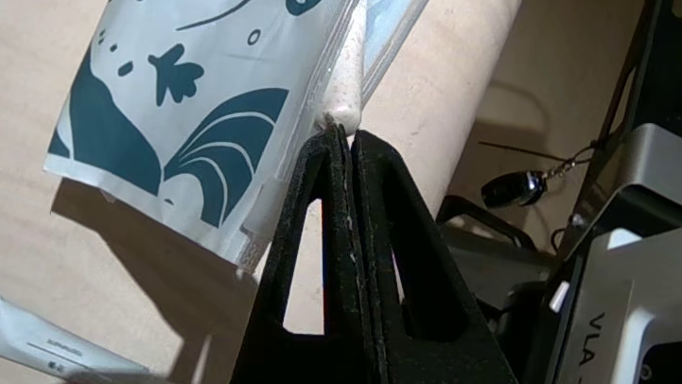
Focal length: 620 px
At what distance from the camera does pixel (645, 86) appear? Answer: 18.5 in.
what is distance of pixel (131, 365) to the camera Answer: 8.1 in.
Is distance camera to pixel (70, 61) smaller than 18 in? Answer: Yep.
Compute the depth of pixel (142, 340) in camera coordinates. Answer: 8.3 in.
